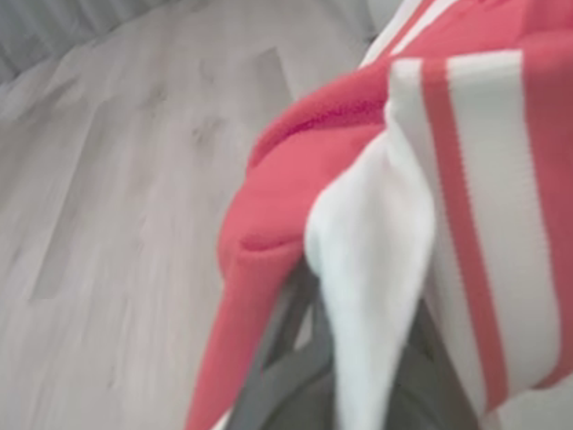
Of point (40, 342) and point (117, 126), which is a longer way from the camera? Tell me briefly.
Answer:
Point (117, 126) is the more distant one.
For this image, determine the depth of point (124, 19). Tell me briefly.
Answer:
3.57 meters.
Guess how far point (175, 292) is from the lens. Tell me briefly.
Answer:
Roughly 1.37 meters.
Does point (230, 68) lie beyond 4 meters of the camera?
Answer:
no
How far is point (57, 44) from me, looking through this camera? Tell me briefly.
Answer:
Maybe 3.61 meters.
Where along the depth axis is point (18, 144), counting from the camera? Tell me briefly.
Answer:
Estimated at 2.66 meters.
